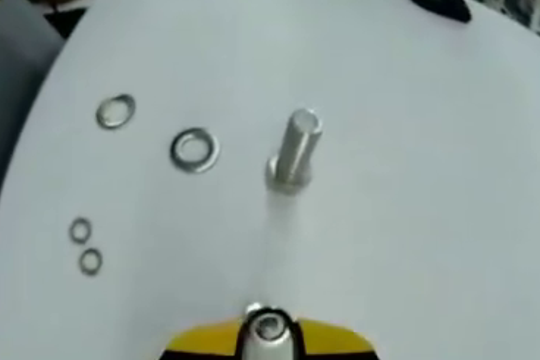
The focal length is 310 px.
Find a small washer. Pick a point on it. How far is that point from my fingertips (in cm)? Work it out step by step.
Where the fingertips would meet: pixel (267, 329), depth ≈ 12.5 cm
Small washer: pixel (194, 135), depth ≈ 22.9 cm
Forward = object depth - fingertip depth = 22.9 - 12.5 = 10.4 cm
Right of the fingertips ≈ -5.2 cm
Down from the fingertips ≈ -10.0 cm
Straight-line distance = √(forward² + right² + down²) = √(10.4² + (-5.2)² + (-10.0)²) = 15.3 cm
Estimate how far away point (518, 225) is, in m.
0.22
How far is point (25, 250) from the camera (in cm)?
18.3
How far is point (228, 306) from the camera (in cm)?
18.4
